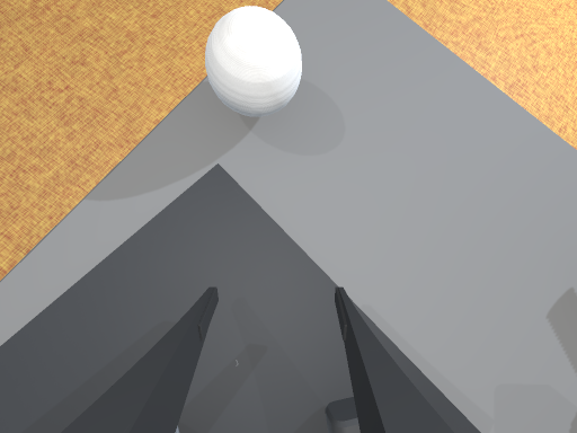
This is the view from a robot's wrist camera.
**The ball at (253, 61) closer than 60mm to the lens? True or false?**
false

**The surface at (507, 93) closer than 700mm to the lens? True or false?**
false

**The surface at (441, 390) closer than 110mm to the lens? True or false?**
false

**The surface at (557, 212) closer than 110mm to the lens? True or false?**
false

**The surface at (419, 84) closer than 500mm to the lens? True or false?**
true

